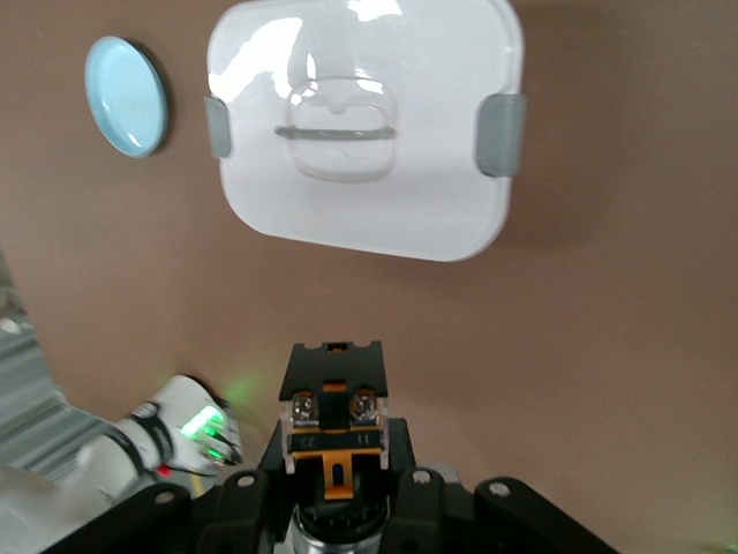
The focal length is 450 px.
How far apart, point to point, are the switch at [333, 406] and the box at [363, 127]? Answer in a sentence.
The 3D distance between the switch at [333, 406] and the box at [363, 127] comes to 0.354 m.
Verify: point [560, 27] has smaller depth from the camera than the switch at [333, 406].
No.
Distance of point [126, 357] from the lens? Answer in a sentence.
The range from the camera to point [126, 357] is 1.090 m.
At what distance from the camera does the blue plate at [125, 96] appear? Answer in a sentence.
The z-distance from the camera to the blue plate at [125, 96] is 0.777 m.
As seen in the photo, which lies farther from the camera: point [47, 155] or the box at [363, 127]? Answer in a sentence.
Out of point [47, 155] and the box at [363, 127], the one further from the camera is point [47, 155].
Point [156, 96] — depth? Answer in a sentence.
The range from the camera to point [156, 96] is 0.734 m.
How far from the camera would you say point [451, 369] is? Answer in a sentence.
The range from the camera to point [451, 369] is 0.655 m.
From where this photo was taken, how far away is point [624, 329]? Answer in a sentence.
From the lens, point [624, 329] is about 0.523 m away.
